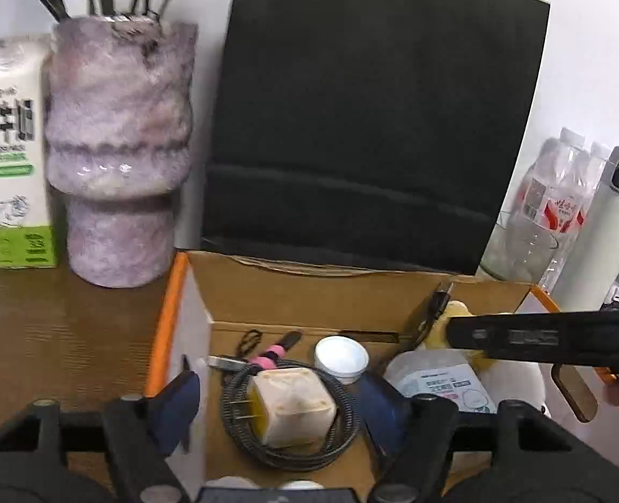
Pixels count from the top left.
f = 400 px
closer to viewer the black paper bag at (370,124) vs the cream charger plug at (293,406) ... the cream charger plug
camera-nearest of the tissue pack at (444,385) and the white round lid at (340,355) ... the tissue pack
closest between the milk carton at (13,151) and point (57,488) ... point (57,488)
the purple vase at (117,155) distance from viewpoint ... 11 inches
depth reading for point (138,315) ... 12 inches
distance from camera to point (287,62) ... 11 inches
distance from camera to point (331,414) ... 9 inches
